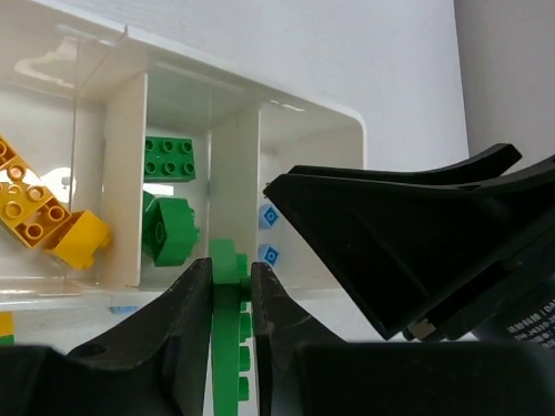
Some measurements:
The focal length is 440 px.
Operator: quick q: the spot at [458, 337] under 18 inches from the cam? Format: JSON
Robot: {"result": true}
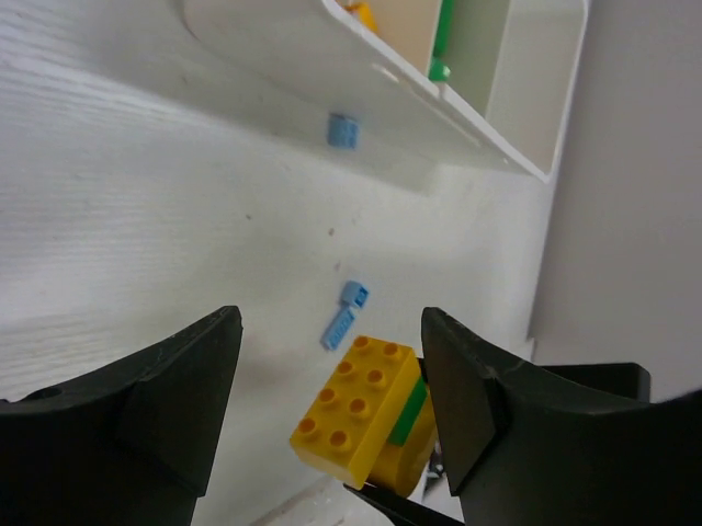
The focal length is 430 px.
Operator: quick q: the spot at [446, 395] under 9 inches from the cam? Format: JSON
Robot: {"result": true}
